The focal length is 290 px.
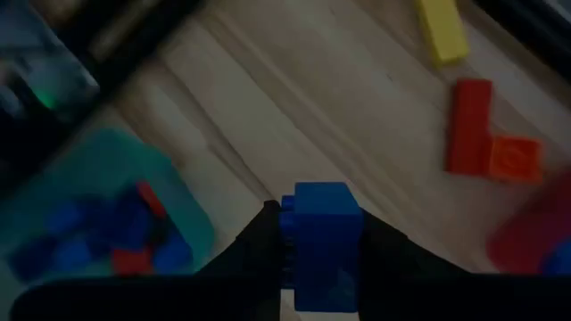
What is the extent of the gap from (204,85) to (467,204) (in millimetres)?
252

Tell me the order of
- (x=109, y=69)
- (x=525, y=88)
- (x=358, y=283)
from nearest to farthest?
(x=358, y=283) → (x=525, y=88) → (x=109, y=69)

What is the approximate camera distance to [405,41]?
24.9 cm

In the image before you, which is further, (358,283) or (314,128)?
(314,128)

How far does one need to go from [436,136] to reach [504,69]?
0.260 ft

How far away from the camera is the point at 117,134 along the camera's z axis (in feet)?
0.881

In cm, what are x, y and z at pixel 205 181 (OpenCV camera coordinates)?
(-7.5, 1.7, 26.3)

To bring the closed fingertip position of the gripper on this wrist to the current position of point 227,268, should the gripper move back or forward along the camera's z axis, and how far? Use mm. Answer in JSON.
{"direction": "back", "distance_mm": 53}

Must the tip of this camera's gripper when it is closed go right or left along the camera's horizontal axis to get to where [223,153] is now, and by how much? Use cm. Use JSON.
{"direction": "left", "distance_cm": 6.8}

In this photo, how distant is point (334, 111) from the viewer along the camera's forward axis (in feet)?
0.831

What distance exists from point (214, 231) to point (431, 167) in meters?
0.195

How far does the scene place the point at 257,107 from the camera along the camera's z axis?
0.855 feet

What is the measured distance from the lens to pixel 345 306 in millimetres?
83

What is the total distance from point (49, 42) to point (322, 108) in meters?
0.249

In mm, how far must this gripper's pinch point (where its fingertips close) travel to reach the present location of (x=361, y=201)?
149

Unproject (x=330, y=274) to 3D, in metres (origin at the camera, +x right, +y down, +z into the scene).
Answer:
(0.012, 0.031, 0.081)

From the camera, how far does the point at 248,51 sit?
264mm

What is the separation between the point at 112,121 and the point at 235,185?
0.136 meters

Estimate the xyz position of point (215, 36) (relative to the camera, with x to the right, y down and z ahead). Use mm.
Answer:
(-67, -118, 268)

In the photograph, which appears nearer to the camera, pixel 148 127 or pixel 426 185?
pixel 426 185

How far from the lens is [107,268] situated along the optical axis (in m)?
0.242

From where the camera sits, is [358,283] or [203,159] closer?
[358,283]

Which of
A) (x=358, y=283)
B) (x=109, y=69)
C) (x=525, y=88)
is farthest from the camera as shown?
(x=109, y=69)

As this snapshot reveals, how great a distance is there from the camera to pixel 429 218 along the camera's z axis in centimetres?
24.2

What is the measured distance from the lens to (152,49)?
27.1 centimetres

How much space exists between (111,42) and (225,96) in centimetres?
11.7

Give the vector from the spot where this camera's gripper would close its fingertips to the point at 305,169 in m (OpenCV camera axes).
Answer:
(0.006, -0.013, 0.145)
